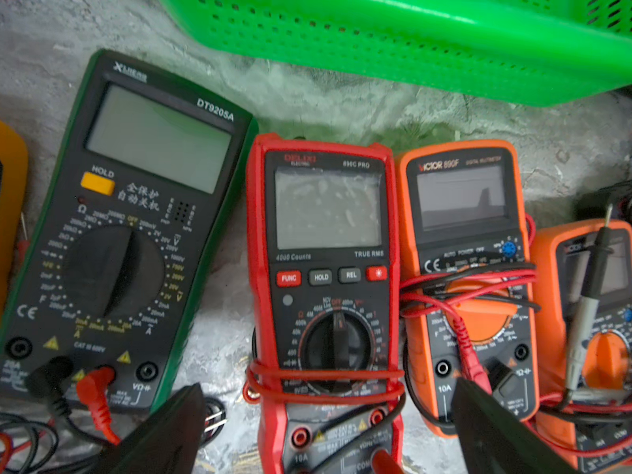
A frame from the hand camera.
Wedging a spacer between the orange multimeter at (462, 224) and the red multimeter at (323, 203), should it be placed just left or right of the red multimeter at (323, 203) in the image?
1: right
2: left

1

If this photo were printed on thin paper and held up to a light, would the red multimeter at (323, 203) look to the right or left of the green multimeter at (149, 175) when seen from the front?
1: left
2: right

2

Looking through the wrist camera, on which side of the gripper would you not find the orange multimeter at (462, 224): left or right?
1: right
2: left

2

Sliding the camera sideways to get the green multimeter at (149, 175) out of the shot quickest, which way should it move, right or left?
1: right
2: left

1

